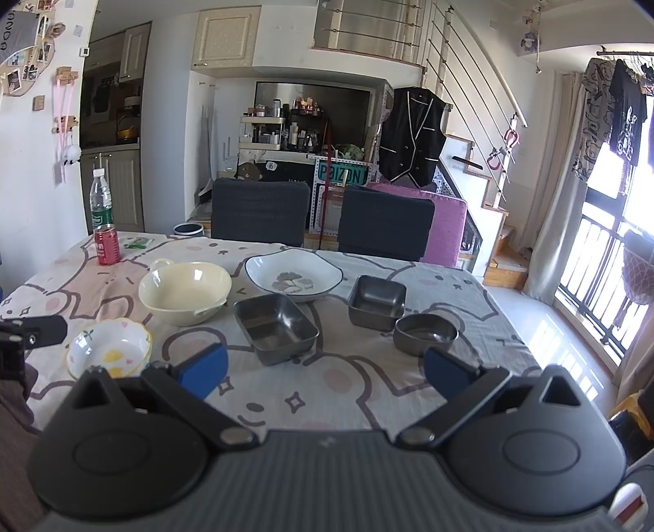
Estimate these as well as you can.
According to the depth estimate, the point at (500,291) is 241.2 cm from the camera.
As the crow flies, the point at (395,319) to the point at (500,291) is 237.9 cm.
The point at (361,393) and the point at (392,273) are 40.9 cm apart.
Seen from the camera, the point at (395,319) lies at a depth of 52.0 cm.
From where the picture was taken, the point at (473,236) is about 230.1 cm away.
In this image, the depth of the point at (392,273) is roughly 76.3 cm.
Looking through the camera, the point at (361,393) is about 41.2 cm away.
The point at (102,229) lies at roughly 59.7 cm from the camera.
